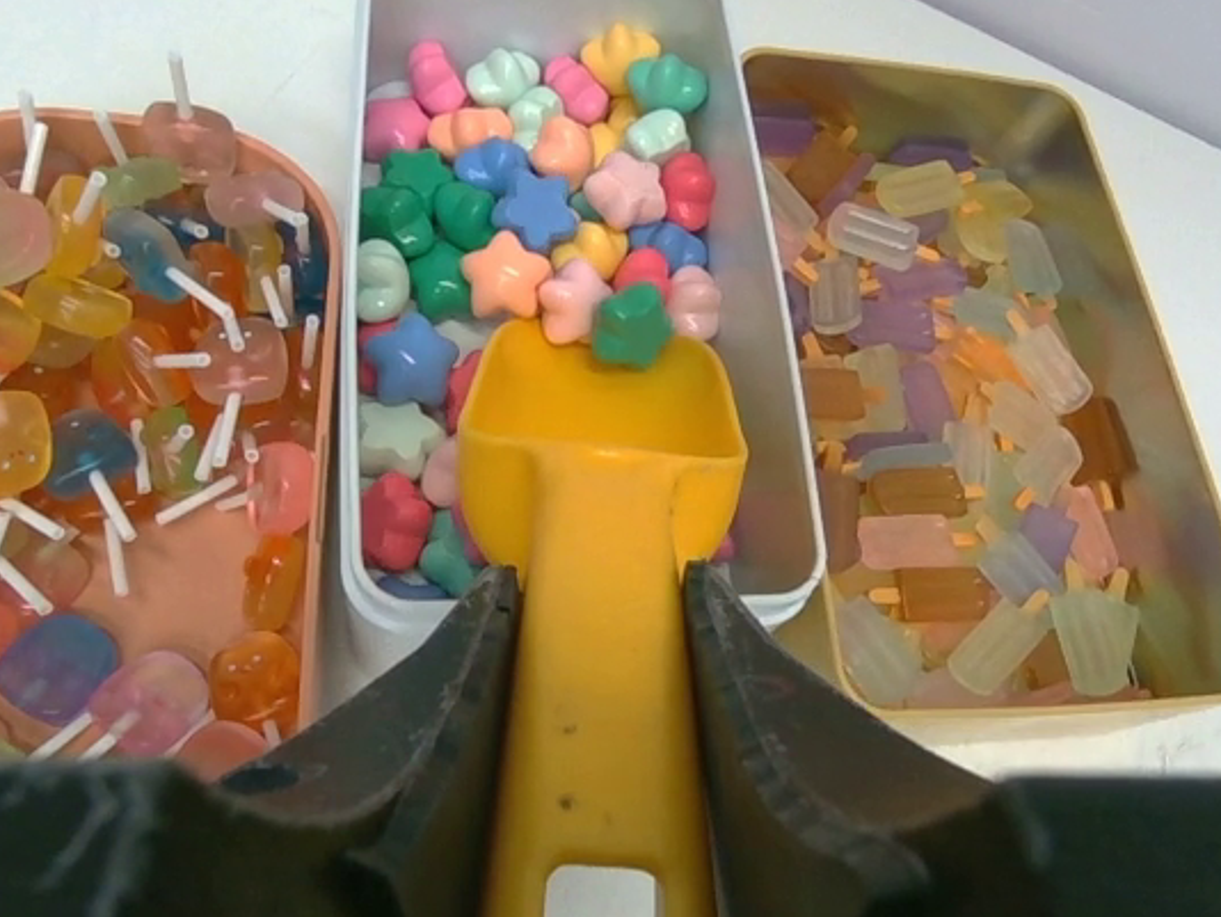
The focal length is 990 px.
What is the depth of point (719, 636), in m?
0.113
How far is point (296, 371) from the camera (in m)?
0.219
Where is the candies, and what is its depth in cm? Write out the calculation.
Pixel: (538, 211)
Opposite edges: (511, 190), (573, 233)
Size in the image = sqrt((573 - 511)**2 + (233 - 190)**2) = 75 px
True size ~ 2.0 cm
Distance from the camera = focal length * true size / size in the image = 990 * 2.0 / 75 = 26.4 cm
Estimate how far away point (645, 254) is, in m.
0.264
